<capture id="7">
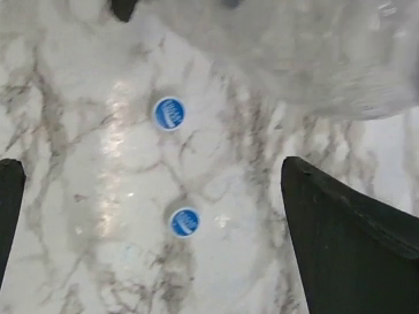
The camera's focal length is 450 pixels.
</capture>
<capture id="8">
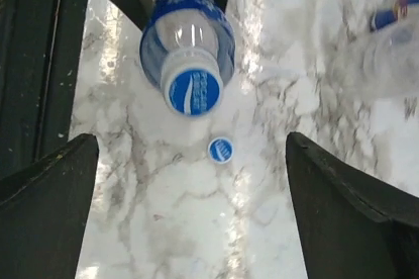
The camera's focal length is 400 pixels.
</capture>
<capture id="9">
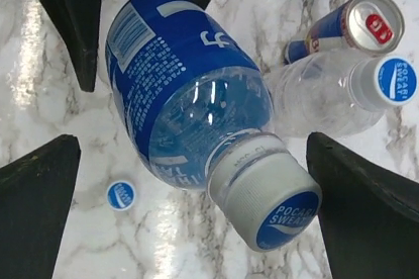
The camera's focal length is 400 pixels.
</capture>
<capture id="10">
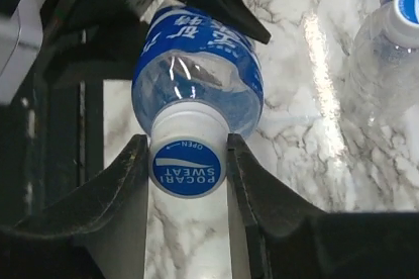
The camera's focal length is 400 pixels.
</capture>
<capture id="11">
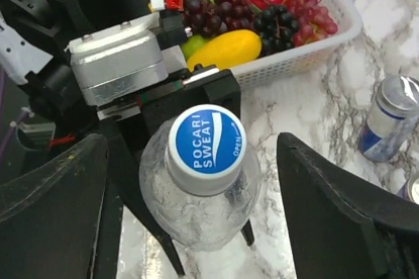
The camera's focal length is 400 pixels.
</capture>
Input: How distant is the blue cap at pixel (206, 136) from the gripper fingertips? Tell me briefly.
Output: Around 0.4 inches, I'd say.
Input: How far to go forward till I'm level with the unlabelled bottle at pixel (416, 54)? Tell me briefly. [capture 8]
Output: Looks like 4.7 inches.
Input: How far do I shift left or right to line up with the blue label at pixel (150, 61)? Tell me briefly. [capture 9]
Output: About 0.6 inches to the left.
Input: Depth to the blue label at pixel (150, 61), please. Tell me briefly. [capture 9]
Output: 6.2 inches or so.
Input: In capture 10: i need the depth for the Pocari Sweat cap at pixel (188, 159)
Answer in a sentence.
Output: It's roughly 5.3 inches from the lens.
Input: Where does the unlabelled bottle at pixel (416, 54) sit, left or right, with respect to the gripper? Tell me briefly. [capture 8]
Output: Looks like right.
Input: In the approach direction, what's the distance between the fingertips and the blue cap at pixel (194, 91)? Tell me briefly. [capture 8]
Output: Looks like 1.6 inches.
